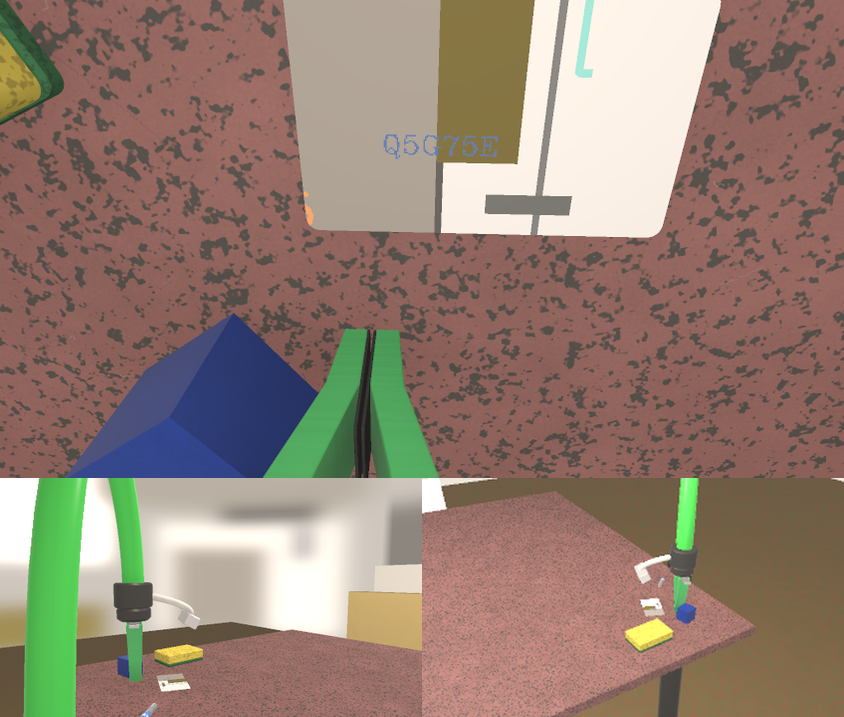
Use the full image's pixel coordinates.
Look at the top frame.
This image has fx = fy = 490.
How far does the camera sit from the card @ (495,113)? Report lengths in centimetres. Roughly 10.7 centimeters
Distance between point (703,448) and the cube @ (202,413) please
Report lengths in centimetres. Roughly 14.6 centimeters
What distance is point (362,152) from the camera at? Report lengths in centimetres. Roughly 11.2 centimeters
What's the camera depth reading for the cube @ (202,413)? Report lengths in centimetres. Roughly 11.0 centimeters
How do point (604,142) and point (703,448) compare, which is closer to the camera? Point (604,142)
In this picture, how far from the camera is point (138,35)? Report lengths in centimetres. Roughly 10.2 centimeters
